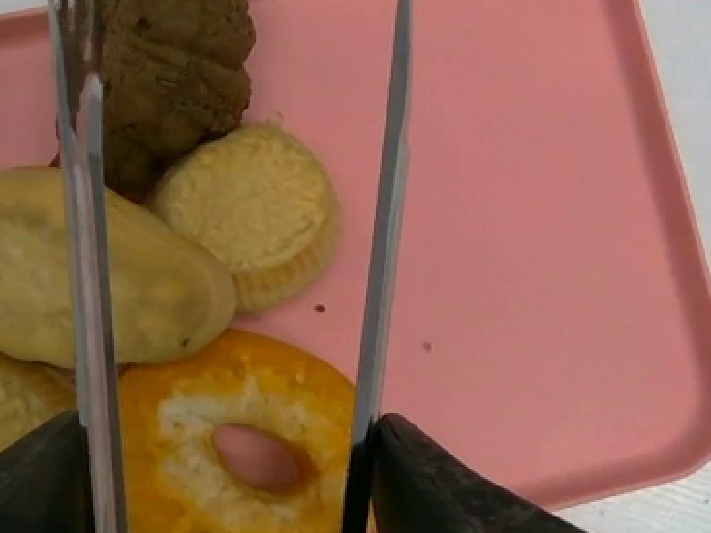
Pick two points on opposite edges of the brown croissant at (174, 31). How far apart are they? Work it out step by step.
Actual size ≈ 4.7 cm
Edge pixels: (103, 31), (254, 31)
Size in pixels = 254 - 103 = 151 px
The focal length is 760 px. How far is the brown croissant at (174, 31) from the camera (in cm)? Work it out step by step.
Distance = focal length · actual size / size in pixels = 760 · 4.7 / 151 = 23.7 cm
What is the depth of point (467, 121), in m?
0.292
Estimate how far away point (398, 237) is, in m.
0.286
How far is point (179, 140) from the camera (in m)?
0.244
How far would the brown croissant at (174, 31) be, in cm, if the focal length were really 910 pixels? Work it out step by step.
Distance = focal length · actual size / size in pixels = 910 · 4.7 / 151 = 28.3 cm
